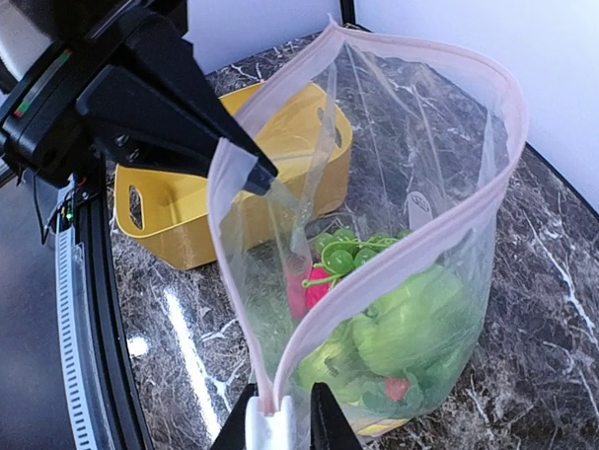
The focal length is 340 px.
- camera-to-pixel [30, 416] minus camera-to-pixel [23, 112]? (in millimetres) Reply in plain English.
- 262 mm more distance.
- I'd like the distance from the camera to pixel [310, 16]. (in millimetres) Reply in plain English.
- Maybe 787 mm.
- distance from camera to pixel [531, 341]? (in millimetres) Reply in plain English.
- 326 mm from the camera.
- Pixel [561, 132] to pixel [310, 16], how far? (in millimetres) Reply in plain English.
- About 672 mm.
